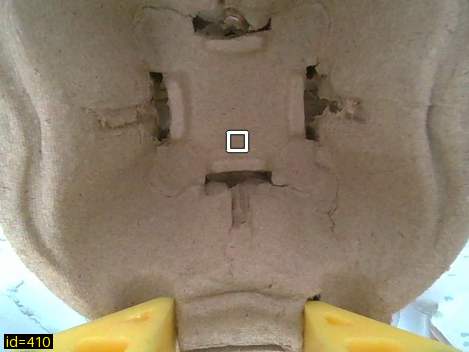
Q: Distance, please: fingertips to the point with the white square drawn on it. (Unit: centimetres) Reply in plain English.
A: Measured from the fingertips, the point with the white square drawn on it is 5.4 cm away.
